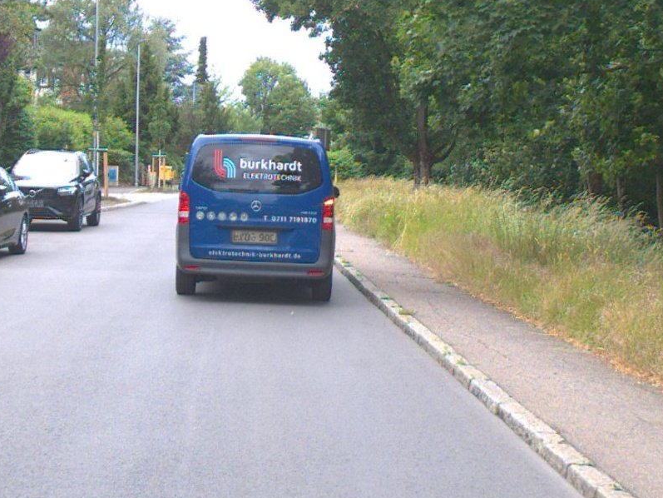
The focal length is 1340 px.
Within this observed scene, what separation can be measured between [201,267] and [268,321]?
161 cm

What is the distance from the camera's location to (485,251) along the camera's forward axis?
18.6m

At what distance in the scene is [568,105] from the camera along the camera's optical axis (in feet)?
59.8

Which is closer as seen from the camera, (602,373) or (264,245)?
(602,373)

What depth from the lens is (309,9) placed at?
52.5 meters

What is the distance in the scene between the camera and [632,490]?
644 cm

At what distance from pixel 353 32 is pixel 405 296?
37624 mm

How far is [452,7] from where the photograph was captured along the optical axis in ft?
51.0

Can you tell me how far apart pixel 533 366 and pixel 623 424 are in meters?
2.26

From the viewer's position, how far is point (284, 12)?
172ft

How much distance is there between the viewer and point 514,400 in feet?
28.8

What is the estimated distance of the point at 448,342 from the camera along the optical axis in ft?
38.2

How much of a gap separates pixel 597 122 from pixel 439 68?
11.5 feet

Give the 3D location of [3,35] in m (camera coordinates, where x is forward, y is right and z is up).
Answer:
(45.04, -11.20, 6.93)

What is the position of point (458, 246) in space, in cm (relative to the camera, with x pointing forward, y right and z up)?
(1879, 176, 4)

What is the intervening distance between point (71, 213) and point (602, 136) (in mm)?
13141

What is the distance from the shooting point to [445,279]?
62.5ft

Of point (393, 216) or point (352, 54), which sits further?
point (352, 54)

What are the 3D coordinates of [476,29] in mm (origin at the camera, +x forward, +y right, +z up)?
(15277, 1640, 2376)

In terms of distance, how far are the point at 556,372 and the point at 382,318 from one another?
4323 mm

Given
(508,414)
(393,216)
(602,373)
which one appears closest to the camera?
(508,414)

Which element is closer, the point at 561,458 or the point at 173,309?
the point at 561,458

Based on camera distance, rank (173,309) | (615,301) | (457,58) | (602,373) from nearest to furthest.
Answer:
1. (602,373)
2. (615,301)
3. (173,309)
4. (457,58)
